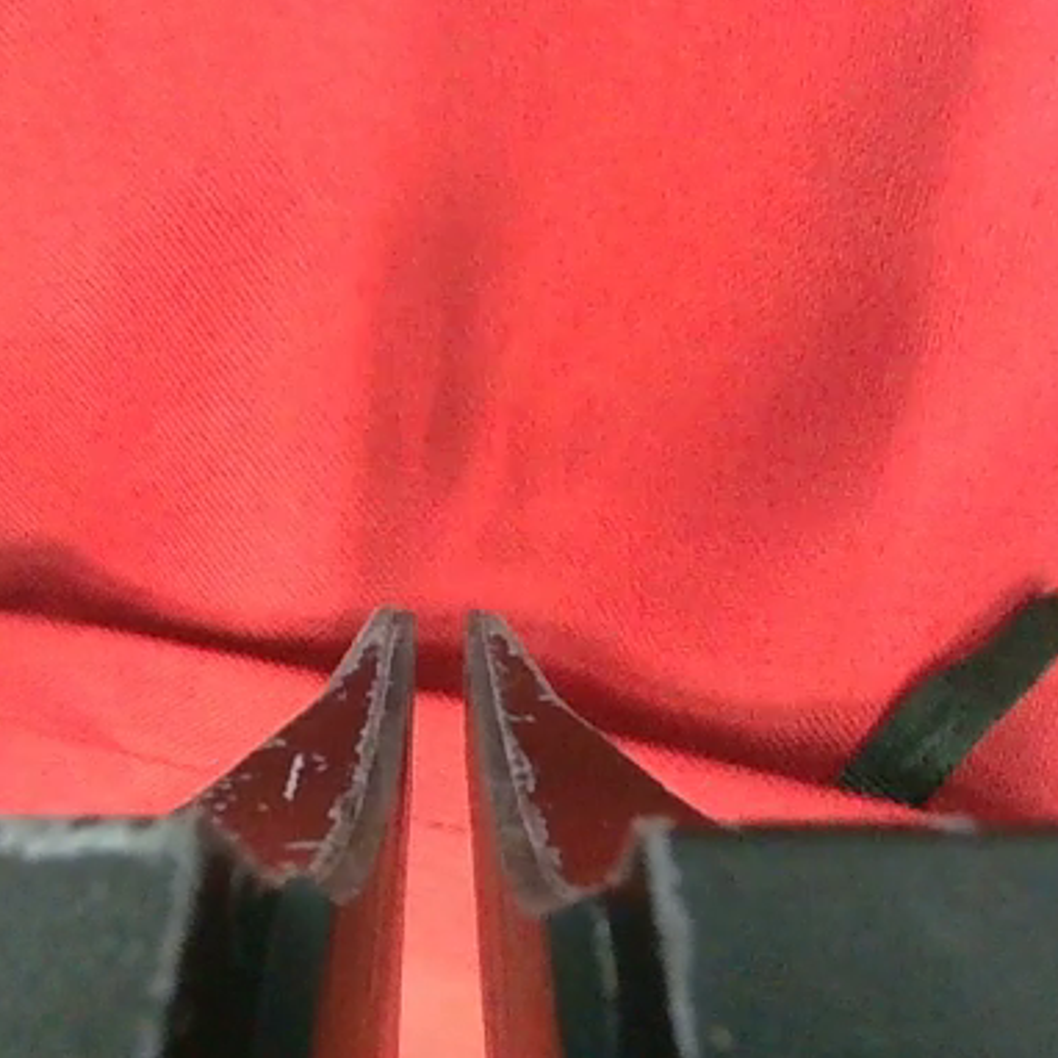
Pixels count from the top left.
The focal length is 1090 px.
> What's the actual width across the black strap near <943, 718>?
Best guess: 0.011 metres.
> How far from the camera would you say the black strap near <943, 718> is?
About 0.158 metres from the camera.
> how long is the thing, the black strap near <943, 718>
close to 0.040 metres
